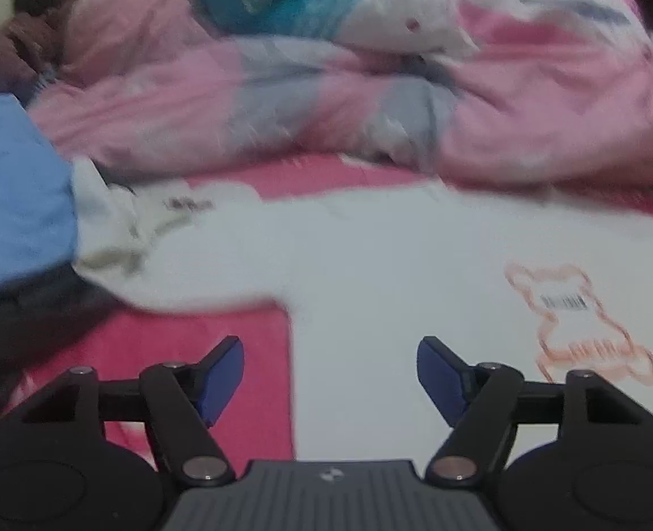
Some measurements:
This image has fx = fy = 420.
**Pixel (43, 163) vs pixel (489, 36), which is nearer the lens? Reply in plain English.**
Of pixel (43, 163) and pixel (489, 36), nearest the camera position is pixel (43, 163).

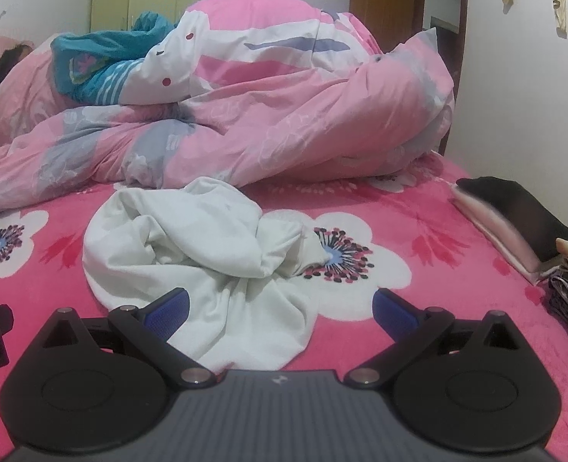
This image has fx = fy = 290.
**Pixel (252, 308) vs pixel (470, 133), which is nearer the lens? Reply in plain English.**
Of pixel (252, 308) and pixel (470, 133), nearest the camera position is pixel (252, 308).

